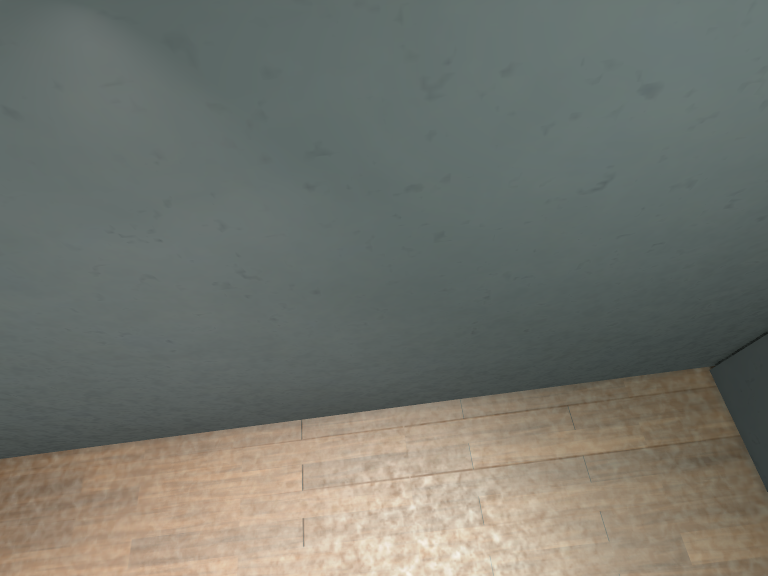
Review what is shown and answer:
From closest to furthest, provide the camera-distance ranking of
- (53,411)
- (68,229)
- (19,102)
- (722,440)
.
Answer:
(19,102) → (68,229) → (53,411) → (722,440)

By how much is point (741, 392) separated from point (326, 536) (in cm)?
219.3

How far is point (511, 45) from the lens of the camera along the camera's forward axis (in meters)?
0.735

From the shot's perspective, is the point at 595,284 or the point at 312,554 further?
the point at 312,554

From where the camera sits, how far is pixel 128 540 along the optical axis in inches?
93.10

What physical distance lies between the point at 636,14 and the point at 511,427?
2.124 meters

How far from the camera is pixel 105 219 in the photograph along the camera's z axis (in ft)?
3.241

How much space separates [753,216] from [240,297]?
1.446 m

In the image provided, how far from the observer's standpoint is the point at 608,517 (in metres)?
2.212

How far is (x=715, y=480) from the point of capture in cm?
224.5

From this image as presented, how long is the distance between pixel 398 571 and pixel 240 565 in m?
0.783

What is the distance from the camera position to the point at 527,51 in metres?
0.747

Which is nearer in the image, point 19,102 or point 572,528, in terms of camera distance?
point 19,102

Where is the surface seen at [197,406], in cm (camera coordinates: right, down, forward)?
(-88.8, 56.4, 217.8)

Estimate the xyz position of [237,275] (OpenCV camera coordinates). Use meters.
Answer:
(-0.395, -0.034, 1.232)

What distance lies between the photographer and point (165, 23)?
0.650 meters

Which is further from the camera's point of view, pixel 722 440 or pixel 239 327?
pixel 722 440

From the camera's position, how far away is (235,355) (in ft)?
5.573

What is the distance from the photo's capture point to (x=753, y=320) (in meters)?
1.954

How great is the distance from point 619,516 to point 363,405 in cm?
135.8

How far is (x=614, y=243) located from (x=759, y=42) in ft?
1.942

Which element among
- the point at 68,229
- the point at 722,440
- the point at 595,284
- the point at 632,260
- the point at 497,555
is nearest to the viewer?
the point at 68,229

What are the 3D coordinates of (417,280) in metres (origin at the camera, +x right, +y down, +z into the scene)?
(0.099, -0.022, 1.357)
